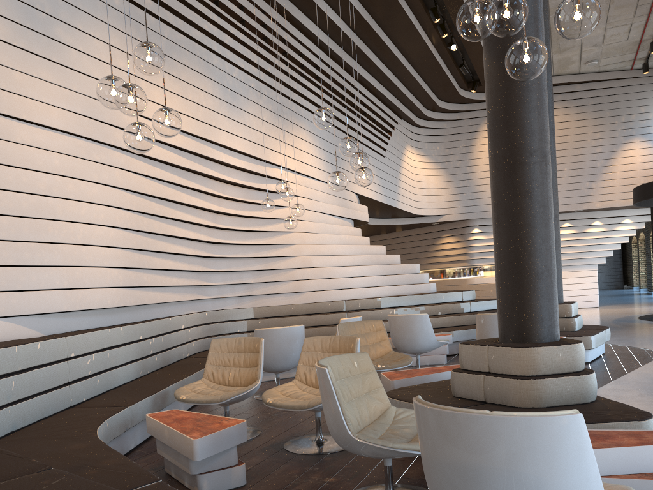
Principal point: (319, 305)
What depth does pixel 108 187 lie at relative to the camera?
4.98 meters

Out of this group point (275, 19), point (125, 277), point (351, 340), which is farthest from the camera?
point (275, 19)

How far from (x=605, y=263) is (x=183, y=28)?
2905 centimetres

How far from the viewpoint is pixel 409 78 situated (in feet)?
40.6

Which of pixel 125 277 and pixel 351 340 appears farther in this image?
pixel 125 277

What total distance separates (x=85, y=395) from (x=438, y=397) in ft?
8.82

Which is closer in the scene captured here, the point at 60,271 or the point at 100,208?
the point at 60,271

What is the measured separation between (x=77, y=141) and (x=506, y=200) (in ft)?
11.3

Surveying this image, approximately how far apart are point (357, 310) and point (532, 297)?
17.7 ft

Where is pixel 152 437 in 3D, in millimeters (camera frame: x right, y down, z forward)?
(-1384, 1087, 4651)

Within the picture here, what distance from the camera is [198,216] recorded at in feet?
21.8

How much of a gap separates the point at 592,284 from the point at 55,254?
1565 centimetres

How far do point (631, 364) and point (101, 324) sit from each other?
585 cm

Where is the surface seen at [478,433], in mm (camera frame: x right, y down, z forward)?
(462, 371, 1636)

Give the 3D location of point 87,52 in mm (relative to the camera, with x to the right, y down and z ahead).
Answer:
(-1971, -2147, 4770)

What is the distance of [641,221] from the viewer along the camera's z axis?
1573cm

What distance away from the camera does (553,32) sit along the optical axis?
11.8m

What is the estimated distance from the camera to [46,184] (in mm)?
4321

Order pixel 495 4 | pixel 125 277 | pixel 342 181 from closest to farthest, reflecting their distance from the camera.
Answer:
pixel 495 4, pixel 342 181, pixel 125 277

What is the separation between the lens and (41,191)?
4.28 meters

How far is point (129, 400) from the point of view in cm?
430

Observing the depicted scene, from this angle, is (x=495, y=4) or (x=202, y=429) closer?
(x=495, y=4)

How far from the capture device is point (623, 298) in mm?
20185
